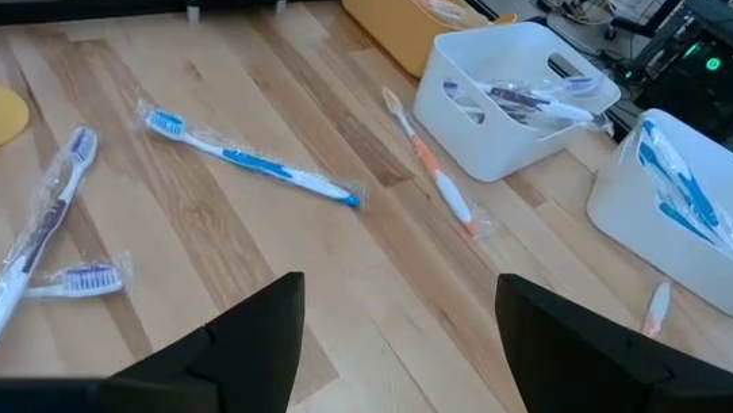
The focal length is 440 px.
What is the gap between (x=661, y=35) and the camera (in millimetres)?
2804

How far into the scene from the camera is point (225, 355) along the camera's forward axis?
64mm

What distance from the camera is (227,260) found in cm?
30.6

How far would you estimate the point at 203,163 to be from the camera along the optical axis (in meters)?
0.35

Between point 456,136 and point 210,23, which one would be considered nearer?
point 456,136

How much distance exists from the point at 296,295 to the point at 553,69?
52.8cm

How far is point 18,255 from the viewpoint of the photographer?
0.825 ft

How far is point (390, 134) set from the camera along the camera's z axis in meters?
0.45

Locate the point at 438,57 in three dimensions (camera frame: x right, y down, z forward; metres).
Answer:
(0.068, -0.139, 0.416)

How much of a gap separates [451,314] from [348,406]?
4.28 inches

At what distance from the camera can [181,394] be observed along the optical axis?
48mm

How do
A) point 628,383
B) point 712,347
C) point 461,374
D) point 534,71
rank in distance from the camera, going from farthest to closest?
point 534,71 → point 712,347 → point 461,374 → point 628,383

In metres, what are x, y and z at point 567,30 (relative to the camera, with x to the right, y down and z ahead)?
(1.374, -1.203, 3.045)

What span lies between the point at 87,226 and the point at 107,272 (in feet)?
0.16

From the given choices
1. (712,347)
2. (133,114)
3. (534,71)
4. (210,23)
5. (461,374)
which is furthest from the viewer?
(534,71)

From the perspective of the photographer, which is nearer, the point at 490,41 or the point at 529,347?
the point at 529,347

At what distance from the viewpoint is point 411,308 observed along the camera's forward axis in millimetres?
329

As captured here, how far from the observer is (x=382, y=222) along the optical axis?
371mm

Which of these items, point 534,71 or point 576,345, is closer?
point 576,345

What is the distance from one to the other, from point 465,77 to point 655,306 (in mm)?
271

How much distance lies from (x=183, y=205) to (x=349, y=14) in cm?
36.8

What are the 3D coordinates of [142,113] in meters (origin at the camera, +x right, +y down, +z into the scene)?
(-0.187, -0.078, 0.364)

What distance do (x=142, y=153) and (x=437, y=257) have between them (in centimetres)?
24.9
